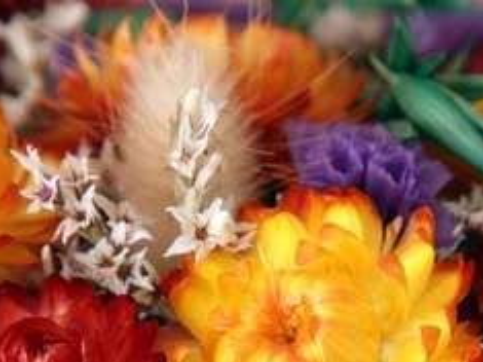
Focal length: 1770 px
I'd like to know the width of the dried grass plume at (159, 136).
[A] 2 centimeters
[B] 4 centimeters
A
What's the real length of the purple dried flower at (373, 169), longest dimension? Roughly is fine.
3 centimeters
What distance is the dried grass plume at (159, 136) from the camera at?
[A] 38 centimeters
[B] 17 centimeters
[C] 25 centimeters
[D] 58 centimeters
C
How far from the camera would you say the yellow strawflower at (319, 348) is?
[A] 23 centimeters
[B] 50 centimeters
A
